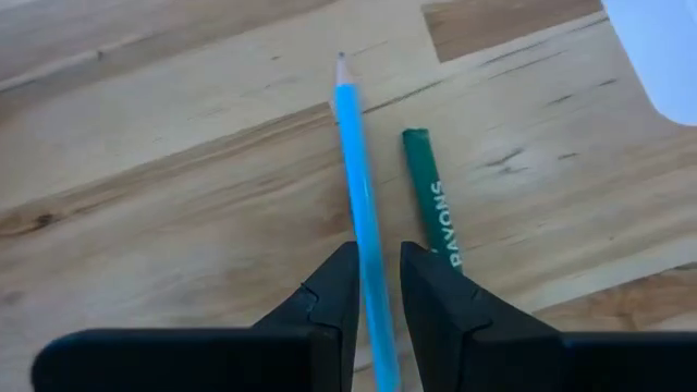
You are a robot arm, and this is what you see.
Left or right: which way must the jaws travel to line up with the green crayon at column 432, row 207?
I'd say right.

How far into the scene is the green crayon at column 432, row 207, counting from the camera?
12.2 cm from the camera.

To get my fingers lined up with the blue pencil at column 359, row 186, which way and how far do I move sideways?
Roughly 0.7 cm to the left.

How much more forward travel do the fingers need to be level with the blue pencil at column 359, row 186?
1.9 cm ahead.

